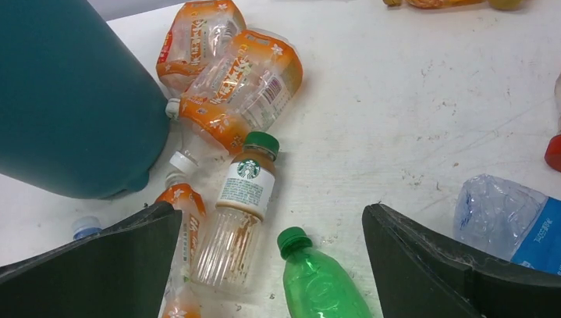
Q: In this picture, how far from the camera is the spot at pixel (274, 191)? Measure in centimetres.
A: 38.3
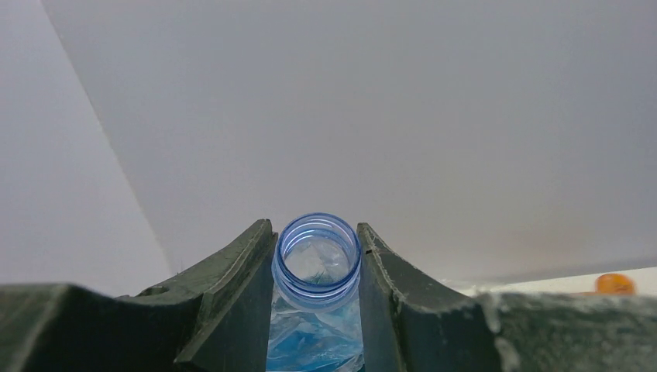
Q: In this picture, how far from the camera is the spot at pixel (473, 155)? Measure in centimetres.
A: 63.2
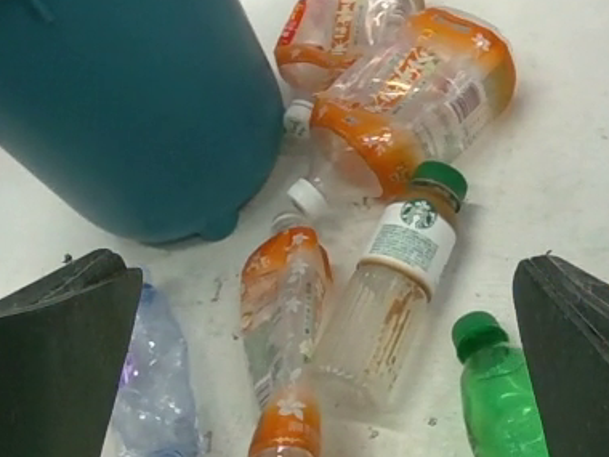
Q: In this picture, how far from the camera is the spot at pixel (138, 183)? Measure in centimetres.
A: 51.1
